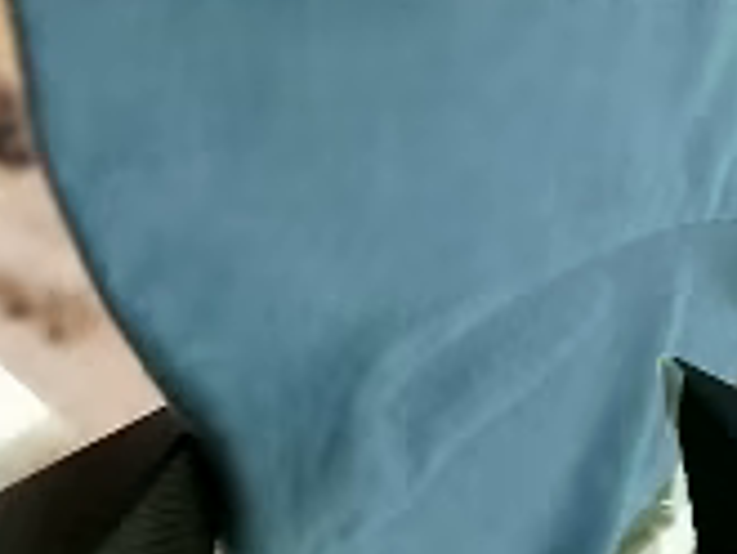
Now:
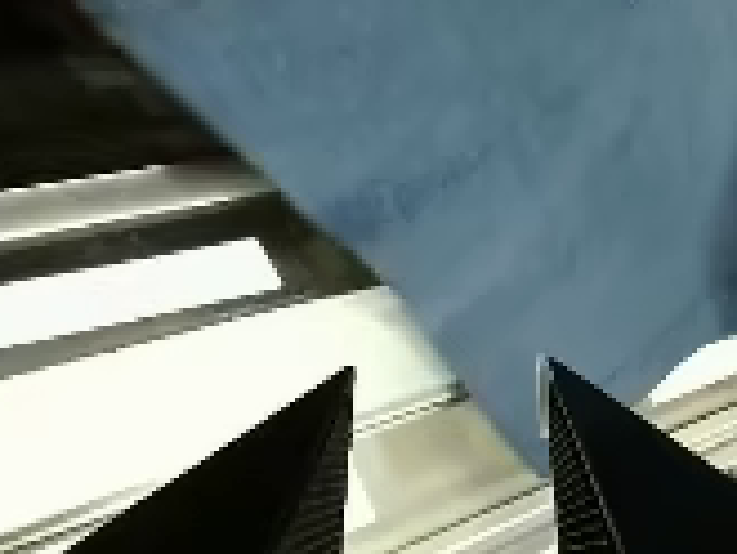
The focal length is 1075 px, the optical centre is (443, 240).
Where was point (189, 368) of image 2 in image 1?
out of view
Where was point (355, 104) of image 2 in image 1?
out of view
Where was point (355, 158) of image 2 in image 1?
out of view
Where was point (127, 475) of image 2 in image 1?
out of view
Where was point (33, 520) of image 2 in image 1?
out of view
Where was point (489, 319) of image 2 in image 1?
out of view
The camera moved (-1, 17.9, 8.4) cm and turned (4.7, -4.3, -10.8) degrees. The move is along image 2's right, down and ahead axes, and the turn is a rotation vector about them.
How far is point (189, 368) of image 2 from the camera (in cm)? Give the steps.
Same point in image 1: out of view, so can't triangulate
Estimated depth ≈ 20.6 cm
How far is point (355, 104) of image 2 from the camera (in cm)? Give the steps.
Same point in image 1: out of view, so can't triangulate
Estimated depth ≈ 19.2 cm
